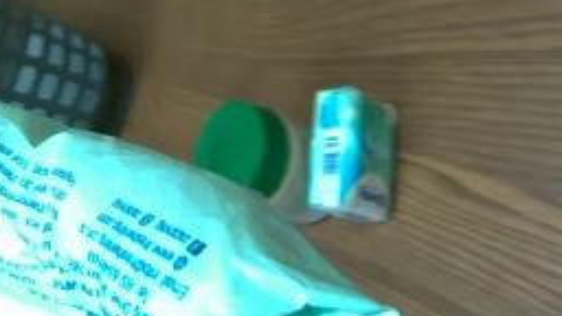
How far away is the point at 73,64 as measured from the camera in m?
0.622

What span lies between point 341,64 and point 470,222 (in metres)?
0.154

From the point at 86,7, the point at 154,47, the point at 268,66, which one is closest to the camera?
the point at 268,66

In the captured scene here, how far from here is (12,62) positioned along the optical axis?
57.6 centimetres

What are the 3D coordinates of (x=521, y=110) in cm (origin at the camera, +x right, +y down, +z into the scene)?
(13.1, -2.7, 41.1)

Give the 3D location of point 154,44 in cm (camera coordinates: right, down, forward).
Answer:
(-12.5, -11.1, 68.7)

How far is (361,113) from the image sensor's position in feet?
1.426

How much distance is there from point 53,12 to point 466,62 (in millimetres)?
592

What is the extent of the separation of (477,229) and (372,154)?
73mm

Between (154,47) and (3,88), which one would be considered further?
(154,47)

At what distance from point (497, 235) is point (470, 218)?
0.018m

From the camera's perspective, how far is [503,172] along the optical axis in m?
0.410

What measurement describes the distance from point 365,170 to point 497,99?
8.4 centimetres

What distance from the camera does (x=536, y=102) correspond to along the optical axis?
40.6cm

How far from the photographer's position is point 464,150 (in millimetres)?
430

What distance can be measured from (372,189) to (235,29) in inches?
9.03

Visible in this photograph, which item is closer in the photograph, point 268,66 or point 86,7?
point 268,66

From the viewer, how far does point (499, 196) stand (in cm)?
40.9

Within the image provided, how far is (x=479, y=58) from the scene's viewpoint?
0.437 metres

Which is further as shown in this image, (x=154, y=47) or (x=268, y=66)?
(x=154, y=47)

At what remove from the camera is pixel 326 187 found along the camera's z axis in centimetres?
42.6

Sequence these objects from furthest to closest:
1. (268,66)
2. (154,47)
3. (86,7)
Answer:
(86,7)
(154,47)
(268,66)

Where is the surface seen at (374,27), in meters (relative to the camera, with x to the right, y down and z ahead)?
(0.063, -0.091, 0.499)
